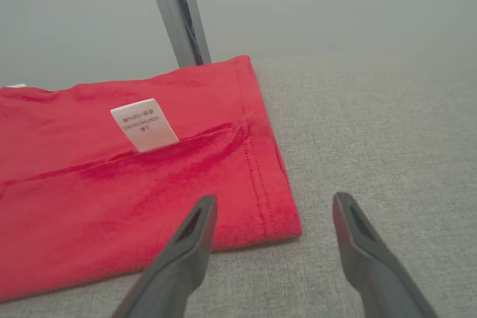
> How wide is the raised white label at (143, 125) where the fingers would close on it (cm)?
2.6 cm.
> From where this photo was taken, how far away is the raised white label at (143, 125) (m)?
0.164 m.
